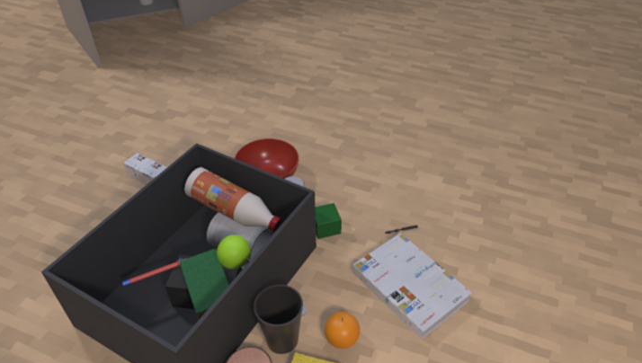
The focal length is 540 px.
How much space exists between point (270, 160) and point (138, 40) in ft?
2.66

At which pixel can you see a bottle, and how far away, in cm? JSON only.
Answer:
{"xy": [230, 199], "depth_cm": 106.9}

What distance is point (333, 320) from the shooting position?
977mm

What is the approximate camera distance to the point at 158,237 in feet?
3.82

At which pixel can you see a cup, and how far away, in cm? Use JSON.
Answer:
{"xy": [280, 312], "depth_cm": 100.7}

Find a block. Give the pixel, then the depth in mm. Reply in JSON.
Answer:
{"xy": [327, 221], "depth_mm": 1165}

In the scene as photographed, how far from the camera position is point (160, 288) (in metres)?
1.10

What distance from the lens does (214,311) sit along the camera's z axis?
2.859 ft

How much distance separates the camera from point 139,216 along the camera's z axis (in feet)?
3.56

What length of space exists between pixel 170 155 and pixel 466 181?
75.7cm

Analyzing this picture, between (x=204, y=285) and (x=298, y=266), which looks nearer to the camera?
(x=204, y=285)

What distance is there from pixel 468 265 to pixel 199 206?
0.62 metres

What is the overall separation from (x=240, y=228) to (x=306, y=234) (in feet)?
0.44

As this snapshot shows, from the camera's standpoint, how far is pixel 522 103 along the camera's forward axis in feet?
5.12

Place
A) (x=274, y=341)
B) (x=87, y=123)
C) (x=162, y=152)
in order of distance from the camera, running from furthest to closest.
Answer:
(x=87, y=123) → (x=162, y=152) → (x=274, y=341)

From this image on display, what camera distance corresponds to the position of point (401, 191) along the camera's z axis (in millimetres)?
1299

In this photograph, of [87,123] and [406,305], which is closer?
[406,305]

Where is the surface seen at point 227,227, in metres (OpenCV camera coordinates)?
(-0.191, 0.094, 1.102)

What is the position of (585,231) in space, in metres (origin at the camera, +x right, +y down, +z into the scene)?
(0.596, 0.112, 1.199)

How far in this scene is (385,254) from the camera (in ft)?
3.69

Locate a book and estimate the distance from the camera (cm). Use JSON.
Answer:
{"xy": [411, 285], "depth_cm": 106.7}
